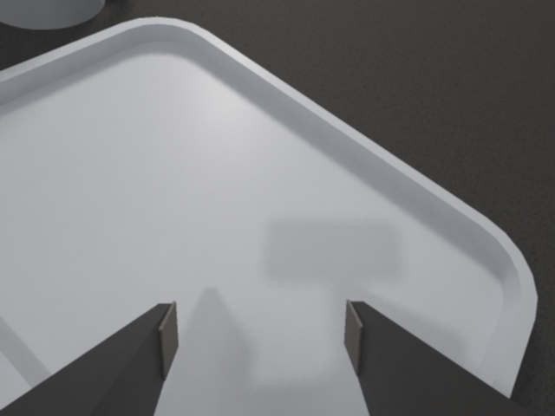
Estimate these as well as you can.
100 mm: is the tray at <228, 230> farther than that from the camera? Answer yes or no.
Yes.
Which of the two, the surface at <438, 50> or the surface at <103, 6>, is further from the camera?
The surface at <438, 50>.
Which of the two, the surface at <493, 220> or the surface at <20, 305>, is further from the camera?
The surface at <493, 220>.
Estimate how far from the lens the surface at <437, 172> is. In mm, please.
211 mm.
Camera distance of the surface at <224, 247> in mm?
158 mm.
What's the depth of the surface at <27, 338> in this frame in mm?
127 mm.
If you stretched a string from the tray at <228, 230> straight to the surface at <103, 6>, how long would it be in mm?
197 mm.
